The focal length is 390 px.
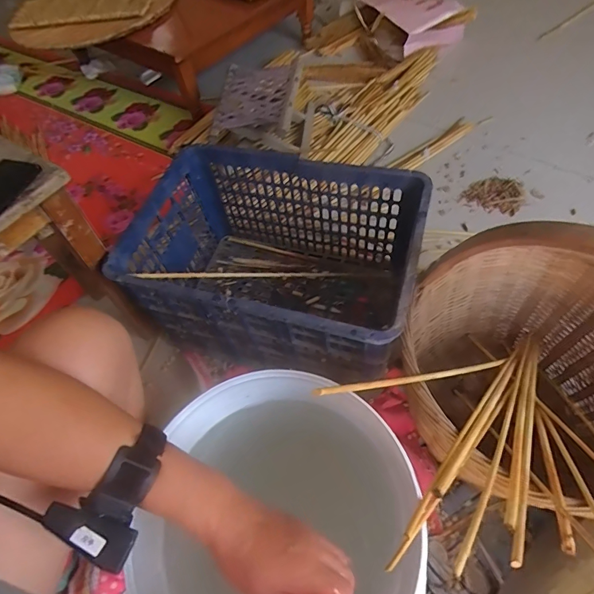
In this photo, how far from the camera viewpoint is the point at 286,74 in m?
1.074

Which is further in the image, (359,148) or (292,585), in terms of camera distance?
(359,148)

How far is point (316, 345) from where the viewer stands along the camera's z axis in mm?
649

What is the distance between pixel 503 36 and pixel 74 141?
162.2 cm

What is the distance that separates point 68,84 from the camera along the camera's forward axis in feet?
5.168

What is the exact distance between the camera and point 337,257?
943mm

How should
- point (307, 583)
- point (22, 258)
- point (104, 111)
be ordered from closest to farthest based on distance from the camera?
point (307, 583)
point (22, 258)
point (104, 111)

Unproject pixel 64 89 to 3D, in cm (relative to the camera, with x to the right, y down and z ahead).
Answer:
(-90.3, -80.5, 151.8)

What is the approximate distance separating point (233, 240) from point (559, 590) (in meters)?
0.881

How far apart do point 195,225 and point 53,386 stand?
69.3 cm

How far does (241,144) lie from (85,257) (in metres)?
0.648

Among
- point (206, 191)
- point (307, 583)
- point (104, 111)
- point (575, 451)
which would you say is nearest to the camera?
point (307, 583)

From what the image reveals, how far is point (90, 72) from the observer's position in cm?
154.3

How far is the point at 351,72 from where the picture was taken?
4.552 feet

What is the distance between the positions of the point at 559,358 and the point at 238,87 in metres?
1.013

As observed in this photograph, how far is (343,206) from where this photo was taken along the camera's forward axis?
2.623 ft

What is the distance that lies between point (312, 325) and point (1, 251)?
438mm

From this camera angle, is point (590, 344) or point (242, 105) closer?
point (590, 344)

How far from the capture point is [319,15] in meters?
1.782

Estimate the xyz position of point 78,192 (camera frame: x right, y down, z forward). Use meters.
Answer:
(-0.644, -0.309, 1.154)

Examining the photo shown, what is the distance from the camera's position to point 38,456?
283 millimetres

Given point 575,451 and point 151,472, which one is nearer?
point 151,472

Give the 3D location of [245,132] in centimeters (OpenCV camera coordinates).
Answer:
(-14.1, -45.2, 107.3)
